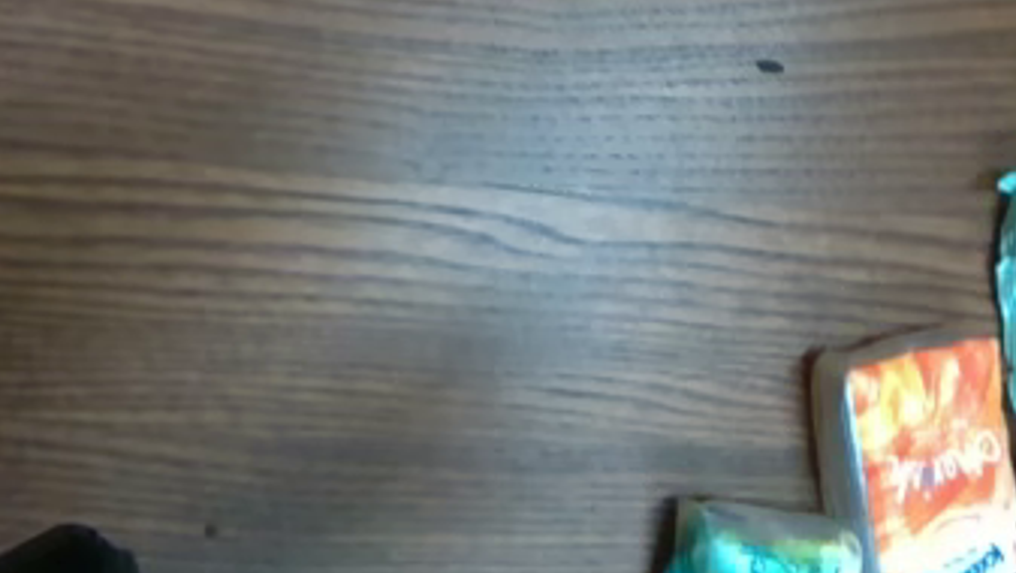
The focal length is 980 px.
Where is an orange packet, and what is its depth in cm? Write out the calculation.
Pixel: (908, 420)
Endpoints: (824, 488), (1009, 460)
Size in the image = sqrt((1009 - 824)**2 + (488 - 460)**2) = 187 px
Actual size ~ 5.4 cm
Depth = focal length * actual size / size in the image = 980 * 5.4 / 187 = 28.3 cm
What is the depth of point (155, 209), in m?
0.254
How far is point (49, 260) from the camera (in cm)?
24.9
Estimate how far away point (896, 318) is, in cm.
30.4
